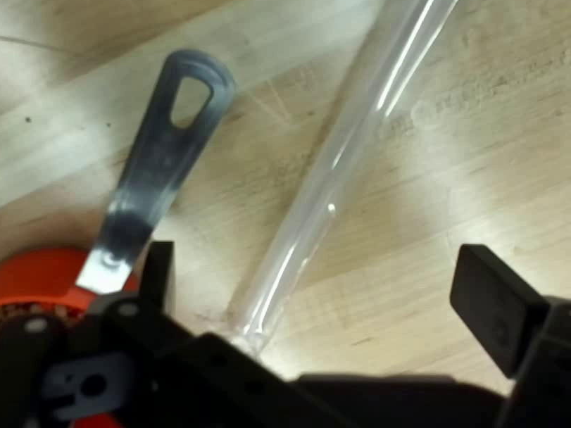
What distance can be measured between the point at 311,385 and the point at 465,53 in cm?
12.4

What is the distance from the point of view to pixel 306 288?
20.2cm

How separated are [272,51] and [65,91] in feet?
0.218

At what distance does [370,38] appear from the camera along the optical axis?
165mm

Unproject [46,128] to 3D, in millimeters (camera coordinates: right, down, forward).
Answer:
(-77, -28, 159)

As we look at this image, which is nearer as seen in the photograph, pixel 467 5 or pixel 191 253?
pixel 467 5

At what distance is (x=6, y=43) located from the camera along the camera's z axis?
0.147 metres

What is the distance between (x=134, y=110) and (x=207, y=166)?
0.030 metres

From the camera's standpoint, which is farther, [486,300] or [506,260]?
[506,260]

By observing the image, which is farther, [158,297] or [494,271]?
[494,271]

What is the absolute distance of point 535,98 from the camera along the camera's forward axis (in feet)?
0.600

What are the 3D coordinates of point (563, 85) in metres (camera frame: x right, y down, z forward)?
(0.091, -0.042, 0.182)

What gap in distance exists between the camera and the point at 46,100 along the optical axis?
0.156 meters

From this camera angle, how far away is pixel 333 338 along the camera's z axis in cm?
21.4

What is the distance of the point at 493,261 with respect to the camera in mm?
152

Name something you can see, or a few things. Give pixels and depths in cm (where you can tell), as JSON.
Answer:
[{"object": "clear straw", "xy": [348, 146]}, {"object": "red measuring cup", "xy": [17, 280], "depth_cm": 15.3}]

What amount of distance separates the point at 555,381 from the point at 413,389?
23 mm

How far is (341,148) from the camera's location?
17.8 centimetres
